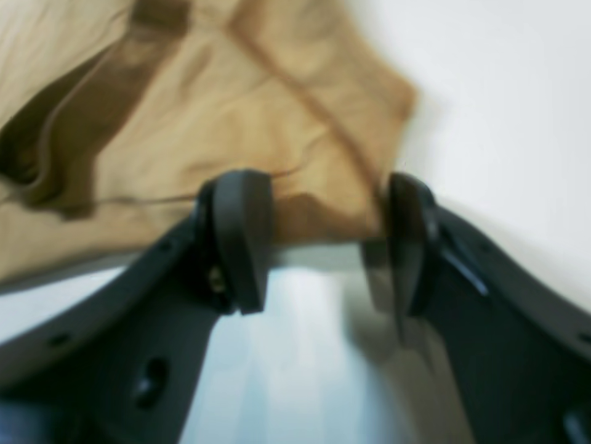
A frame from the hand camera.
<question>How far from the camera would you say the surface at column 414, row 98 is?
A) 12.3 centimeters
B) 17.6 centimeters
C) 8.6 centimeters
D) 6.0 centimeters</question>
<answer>A</answer>
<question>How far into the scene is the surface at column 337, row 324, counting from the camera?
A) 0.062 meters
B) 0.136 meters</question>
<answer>B</answer>
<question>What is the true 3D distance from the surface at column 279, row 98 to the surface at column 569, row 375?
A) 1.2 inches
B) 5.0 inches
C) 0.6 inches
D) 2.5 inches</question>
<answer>B</answer>
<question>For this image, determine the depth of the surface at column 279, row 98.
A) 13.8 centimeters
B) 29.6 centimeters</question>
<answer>A</answer>
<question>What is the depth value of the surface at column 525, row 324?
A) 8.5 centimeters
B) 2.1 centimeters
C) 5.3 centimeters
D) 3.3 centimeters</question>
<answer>C</answer>
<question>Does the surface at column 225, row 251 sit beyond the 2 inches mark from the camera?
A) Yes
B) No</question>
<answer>A</answer>
